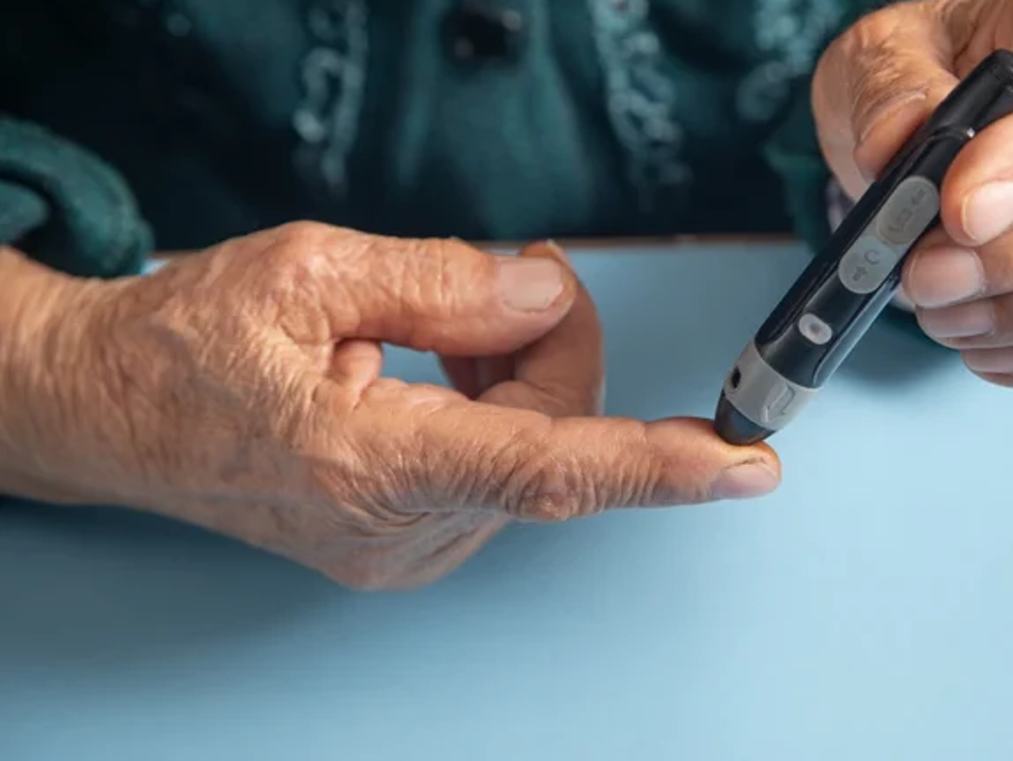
The black lancet pen at (860, 262) lies at roughly 33cm from the camera.
